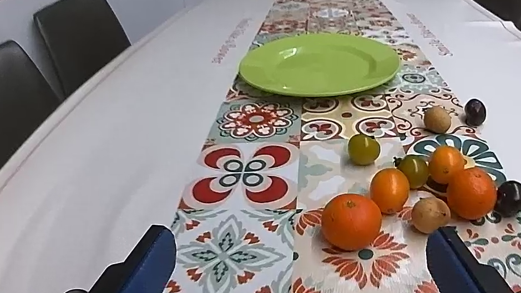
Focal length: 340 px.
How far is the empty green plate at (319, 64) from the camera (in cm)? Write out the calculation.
Physical span: about 22.2 cm
Edges: (239, 65), (400, 65)
Span in pixels = 400 - 239 = 161 px
Distance = focal length * physical span / span in pixels = 340 * 22.2 / 161 = 46.9 cm
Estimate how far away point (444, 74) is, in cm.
45.5
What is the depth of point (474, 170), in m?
0.236
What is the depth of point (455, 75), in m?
0.452
